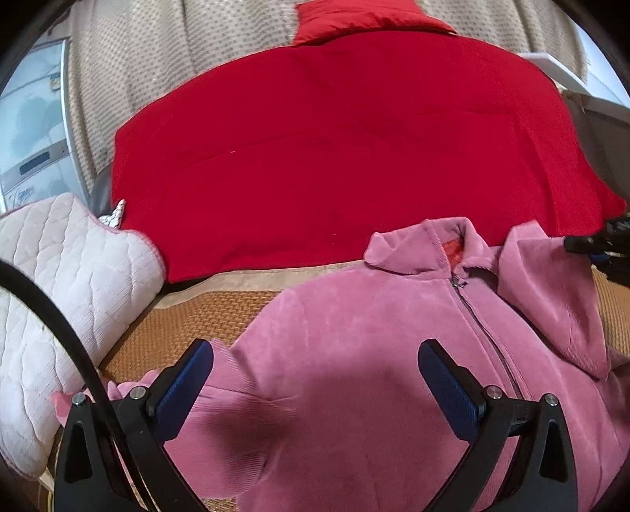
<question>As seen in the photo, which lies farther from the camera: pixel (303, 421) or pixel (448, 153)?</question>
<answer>Pixel (448, 153).</answer>
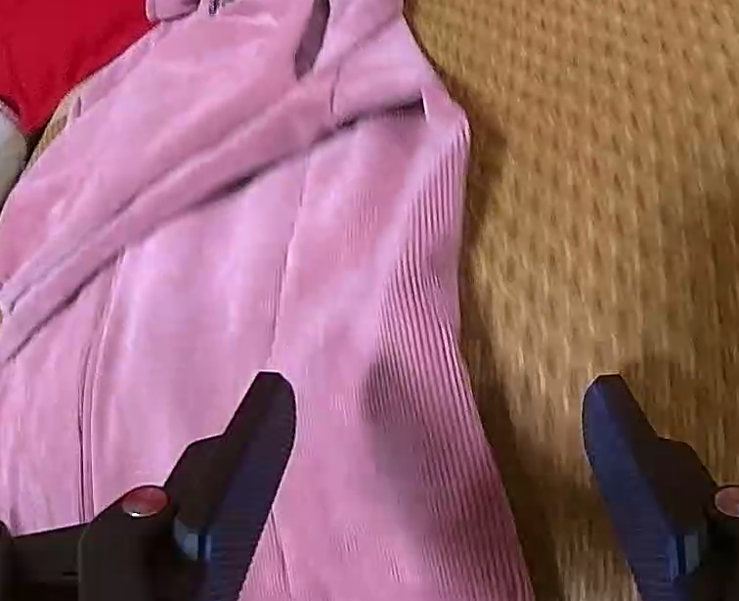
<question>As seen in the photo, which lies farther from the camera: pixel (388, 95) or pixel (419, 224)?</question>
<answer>Pixel (388, 95).</answer>
